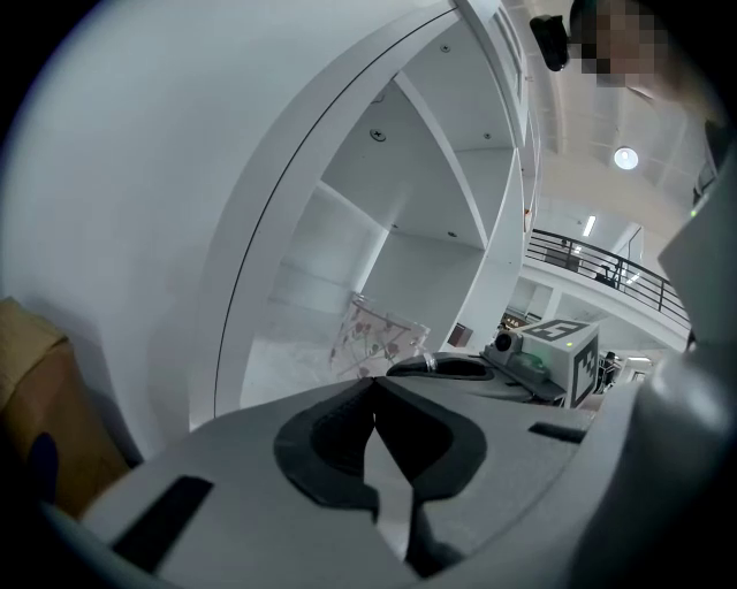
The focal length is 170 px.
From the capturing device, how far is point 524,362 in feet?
0.375

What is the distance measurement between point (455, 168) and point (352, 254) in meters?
0.285

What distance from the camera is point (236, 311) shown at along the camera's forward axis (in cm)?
7.0

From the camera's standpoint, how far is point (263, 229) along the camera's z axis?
0.214 feet

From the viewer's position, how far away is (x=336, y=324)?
34.0cm

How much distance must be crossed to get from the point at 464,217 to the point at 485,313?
81.1 cm

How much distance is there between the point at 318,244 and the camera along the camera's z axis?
0.330 m

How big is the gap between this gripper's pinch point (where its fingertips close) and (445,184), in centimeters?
18.1

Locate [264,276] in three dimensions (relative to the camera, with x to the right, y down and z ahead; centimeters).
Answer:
(-4.9, -0.8, 7.3)

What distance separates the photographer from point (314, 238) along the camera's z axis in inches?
12.63

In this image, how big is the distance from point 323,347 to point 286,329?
0.195 feet

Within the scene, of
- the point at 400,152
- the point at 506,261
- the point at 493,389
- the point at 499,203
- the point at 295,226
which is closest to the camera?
the point at 295,226

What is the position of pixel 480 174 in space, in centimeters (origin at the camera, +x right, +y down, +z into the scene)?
(21.6, -23.6, 26.8)

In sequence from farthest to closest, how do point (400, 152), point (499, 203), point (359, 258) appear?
1. point (359, 258)
2. point (499, 203)
3. point (400, 152)

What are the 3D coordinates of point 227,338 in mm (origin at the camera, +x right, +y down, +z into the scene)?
(-70, 22, 70)

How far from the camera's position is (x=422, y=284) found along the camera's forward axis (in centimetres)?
31.0

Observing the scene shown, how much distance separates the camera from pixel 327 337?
0.275 metres

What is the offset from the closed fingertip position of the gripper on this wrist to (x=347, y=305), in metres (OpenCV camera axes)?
(-0.063, -0.027, 0.295)

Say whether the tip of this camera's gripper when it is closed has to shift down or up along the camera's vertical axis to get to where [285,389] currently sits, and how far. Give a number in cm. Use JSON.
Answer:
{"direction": "down", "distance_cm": 3.4}

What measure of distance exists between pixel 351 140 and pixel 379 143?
3.1 centimetres

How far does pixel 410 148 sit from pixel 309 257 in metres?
0.262

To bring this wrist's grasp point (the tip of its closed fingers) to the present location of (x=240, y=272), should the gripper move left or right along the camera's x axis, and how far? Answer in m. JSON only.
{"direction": "left", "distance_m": 0.065}

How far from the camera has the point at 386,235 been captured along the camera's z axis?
1.327 feet

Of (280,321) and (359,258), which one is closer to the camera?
(280,321)

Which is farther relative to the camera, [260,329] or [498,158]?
[498,158]

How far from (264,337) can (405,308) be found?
236 millimetres

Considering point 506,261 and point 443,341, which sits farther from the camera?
point 506,261
